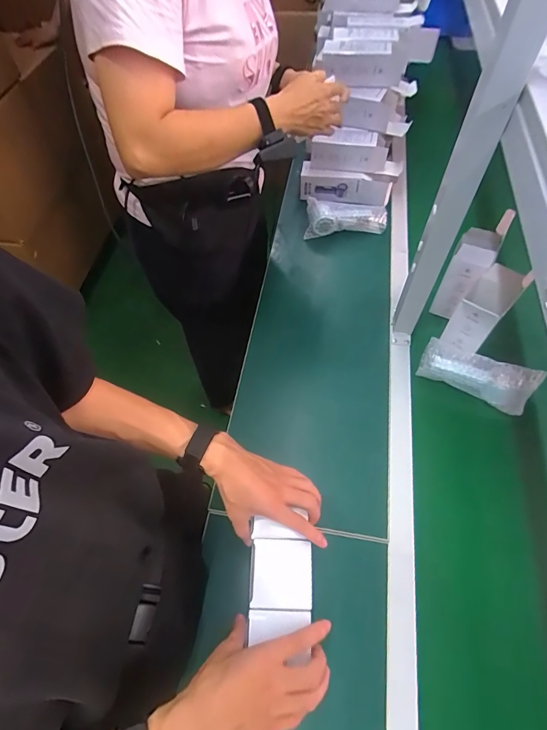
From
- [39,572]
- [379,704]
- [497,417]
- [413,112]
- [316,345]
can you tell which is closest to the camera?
[39,572]

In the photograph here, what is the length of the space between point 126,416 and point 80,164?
63.30 inches

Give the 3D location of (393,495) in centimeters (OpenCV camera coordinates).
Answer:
(21.8, 23.8, 69.9)

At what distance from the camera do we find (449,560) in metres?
0.693

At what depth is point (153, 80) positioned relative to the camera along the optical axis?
0.506 m

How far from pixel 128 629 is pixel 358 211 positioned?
0.960m

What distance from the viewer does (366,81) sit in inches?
39.20

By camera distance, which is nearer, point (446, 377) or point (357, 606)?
point (357, 606)

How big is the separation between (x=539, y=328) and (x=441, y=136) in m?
0.556

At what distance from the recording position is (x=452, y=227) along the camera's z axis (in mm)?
625

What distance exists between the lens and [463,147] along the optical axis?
52.0 cm

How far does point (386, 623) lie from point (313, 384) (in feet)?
1.623

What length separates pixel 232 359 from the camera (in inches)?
43.76

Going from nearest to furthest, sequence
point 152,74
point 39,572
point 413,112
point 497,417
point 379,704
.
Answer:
point 39,572 → point 152,74 → point 379,704 → point 497,417 → point 413,112

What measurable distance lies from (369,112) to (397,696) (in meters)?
1.189

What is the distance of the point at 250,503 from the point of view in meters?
0.453

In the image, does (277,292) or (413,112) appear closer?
(277,292)

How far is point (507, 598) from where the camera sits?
64.8cm

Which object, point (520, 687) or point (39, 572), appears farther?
point (520, 687)

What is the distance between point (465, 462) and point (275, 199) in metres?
0.858

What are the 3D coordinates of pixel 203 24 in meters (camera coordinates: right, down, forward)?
(-0.097, -0.475, 0.537)

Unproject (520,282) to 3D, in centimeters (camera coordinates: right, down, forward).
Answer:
(40.4, -13.5, 62.8)

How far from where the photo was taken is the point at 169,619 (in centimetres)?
46.1
